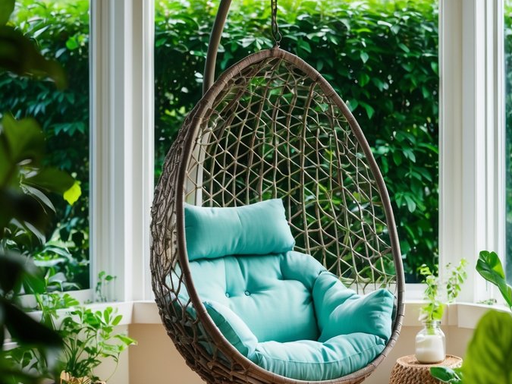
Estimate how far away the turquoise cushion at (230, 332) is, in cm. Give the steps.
Endpoints: (205, 300), (251, 354)
Actual size ≈ 21.2 cm
Size in pixels = √((251 − 205)² + (354 − 300)²) = 71 px
Focal length ≈ 970 px
Distance = focal length × actual size ÷ size in pixels = 970 × 21.2 ÷ 71 = 289.6 cm
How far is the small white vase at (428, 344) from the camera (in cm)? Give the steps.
Endpoints: (435, 322), (435, 364)
Actual size ≈ 15.8 cm
Size in pixels = 364 − 322 = 42 px
Distance = focal length × actual size ÷ size in pixels = 970 × 15.8 ÷ 42 = 364.9 cm
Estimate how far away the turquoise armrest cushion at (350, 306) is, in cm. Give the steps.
Endpoints: (314, 306), (393, 306)
Actual size ≈ 27.2 cm
Size in pixels = 393 − 314 = 79 px
Distance = focal length × actual size ÷ size in pixels = 970 × 27.2 ÷ 79 = 334.0 cm
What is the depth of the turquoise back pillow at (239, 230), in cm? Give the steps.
Endpoints: (185, 234), (289, 225)
Actual size ≈ 37.8 cm
Size in pixels = √((289 − 185)² + (234 − 225)²) = 104 px
Distance = focal length × actual size ÷ size in pixels = 970 × 37.8 ÷ 104 = 352.6 cm
